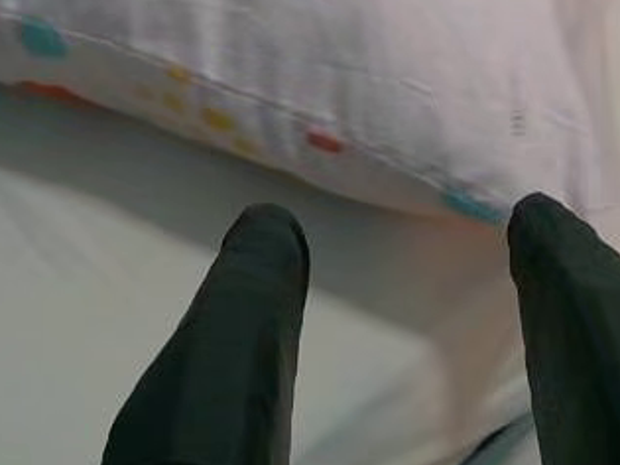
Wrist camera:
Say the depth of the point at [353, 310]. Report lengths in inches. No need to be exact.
It's about 16in away.
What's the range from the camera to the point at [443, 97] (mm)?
It's about 330mm away.
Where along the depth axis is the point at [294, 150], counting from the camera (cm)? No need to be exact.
About 37cm.
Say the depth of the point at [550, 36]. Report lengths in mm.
I'd estimate 342mm.
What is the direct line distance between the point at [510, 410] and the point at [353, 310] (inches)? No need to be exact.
Roughly 5in in a straight line.
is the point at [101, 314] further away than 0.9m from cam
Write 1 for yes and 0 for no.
0
